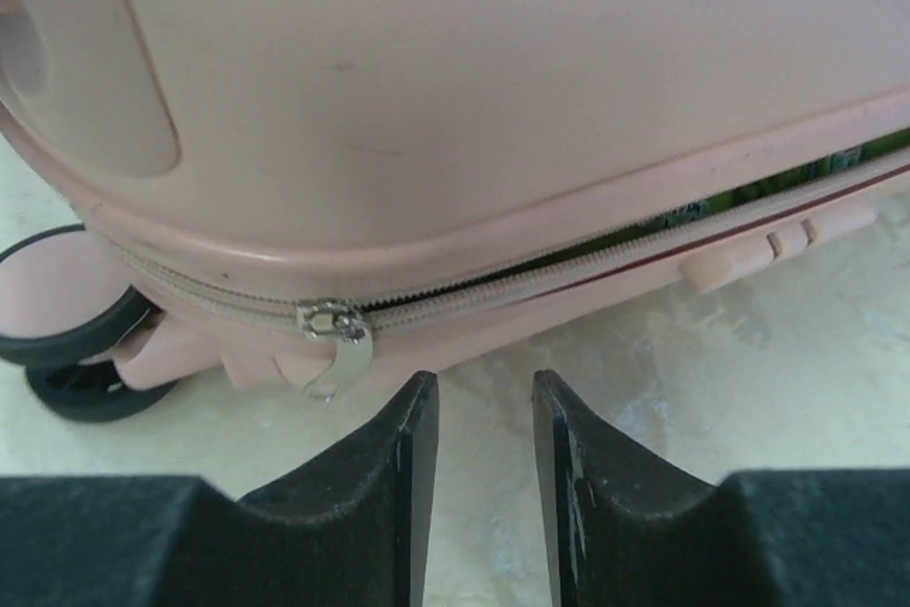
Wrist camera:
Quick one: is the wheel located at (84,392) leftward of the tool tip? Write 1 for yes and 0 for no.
1

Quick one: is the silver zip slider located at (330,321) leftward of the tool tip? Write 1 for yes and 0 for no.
1

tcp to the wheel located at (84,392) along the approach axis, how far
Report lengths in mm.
About 36 millimetres.

